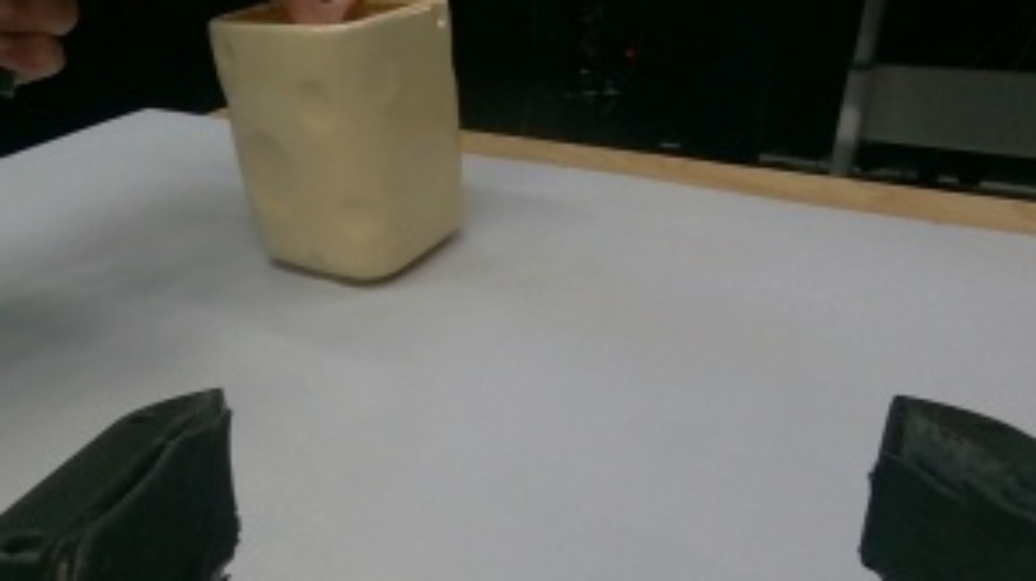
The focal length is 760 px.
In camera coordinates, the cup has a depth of twelve inches.
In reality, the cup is four inches wide.
